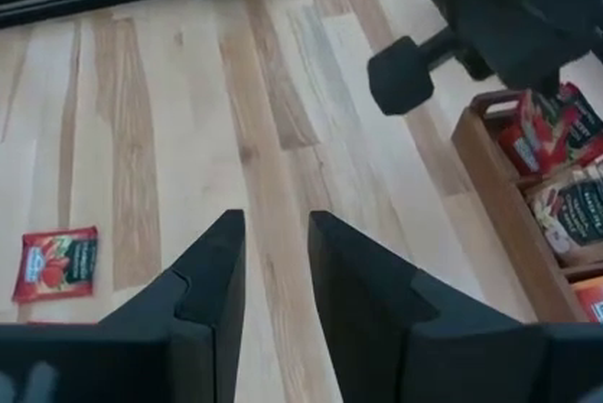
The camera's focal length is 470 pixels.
<question>Let's figure out how wide the red tea sachet at [59, 252] is.
[1] 4 centimeters
[2] 7 centimeters</question>
<answer>2</answer>
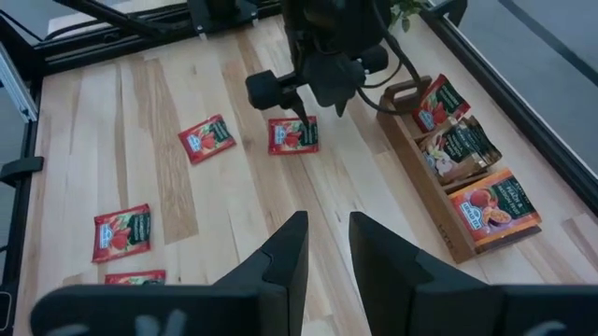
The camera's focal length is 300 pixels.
<question>Let's figure out how wide the red square strawberry tea sachet at [293, 138] is.
[1] 7 centimeters
[2] 2 centimeters
[3] 3 centimeters</question>
<answer>1</answer>
